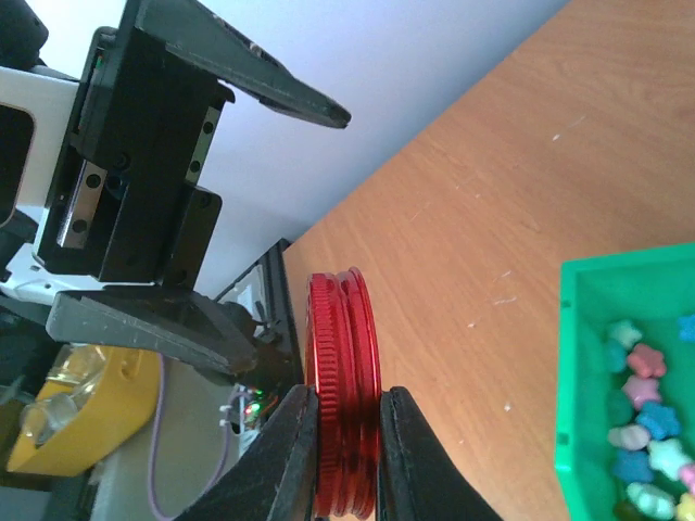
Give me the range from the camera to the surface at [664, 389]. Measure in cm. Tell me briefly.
The distance between the lens and the surface at [664, 389] is 28.7 centimeters.

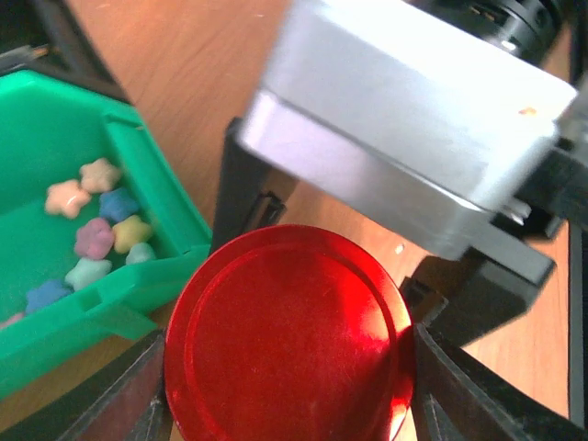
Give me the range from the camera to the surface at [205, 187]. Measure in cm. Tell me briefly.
The distance between the lens and the surface at [205, 187] is 23.5 centimeters.

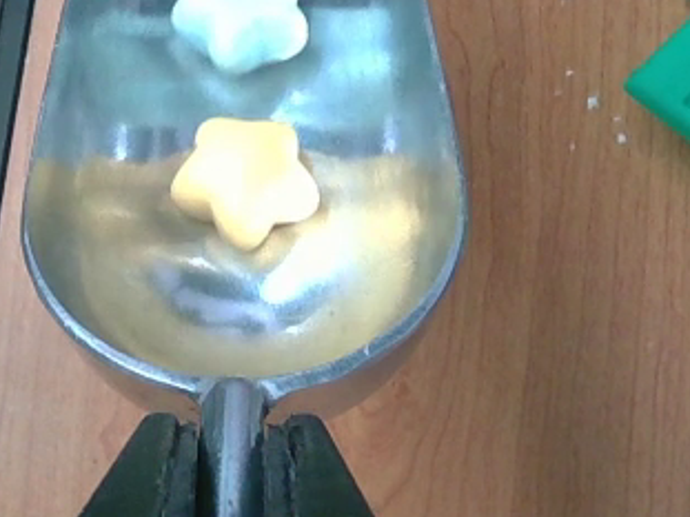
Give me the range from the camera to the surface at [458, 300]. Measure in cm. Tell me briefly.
The distance between the lens and the surface at [458, 300] is 29.7 centimeters.

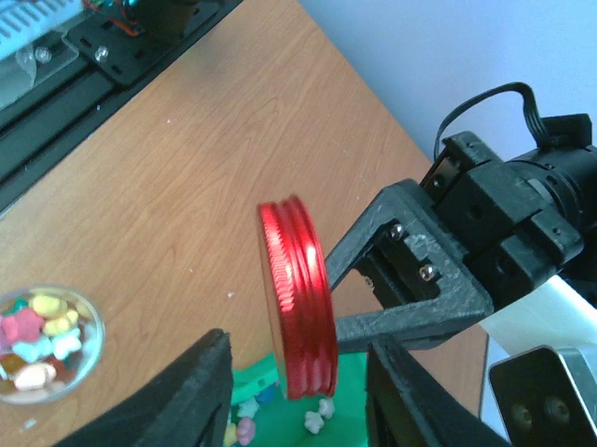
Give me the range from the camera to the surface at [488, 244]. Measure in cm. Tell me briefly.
The distance between the lens and the surface at [488, 244] is 14.0 centimeters.

